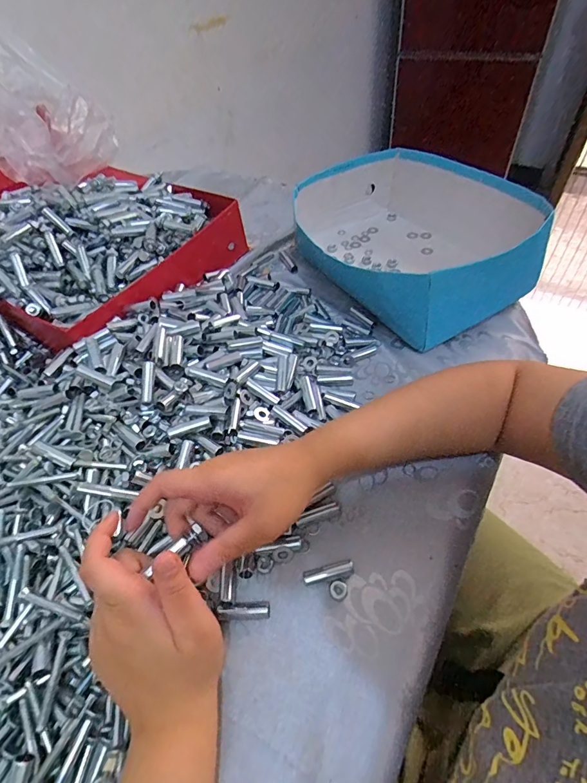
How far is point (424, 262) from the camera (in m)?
0.477
